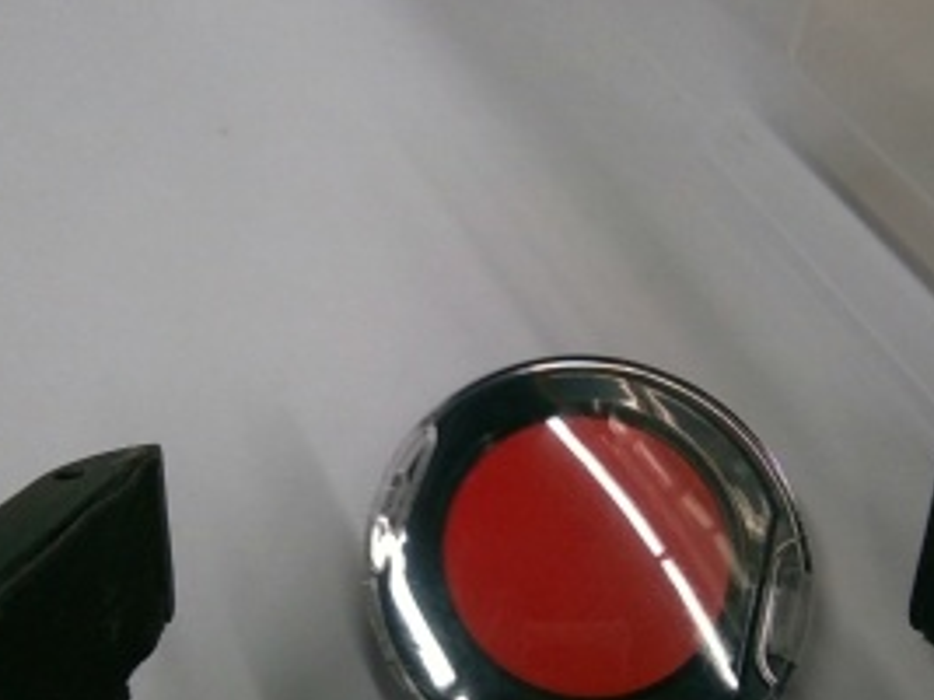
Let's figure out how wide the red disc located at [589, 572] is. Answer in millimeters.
About 41 mm across.
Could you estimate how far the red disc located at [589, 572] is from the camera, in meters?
Around 0.110 m.
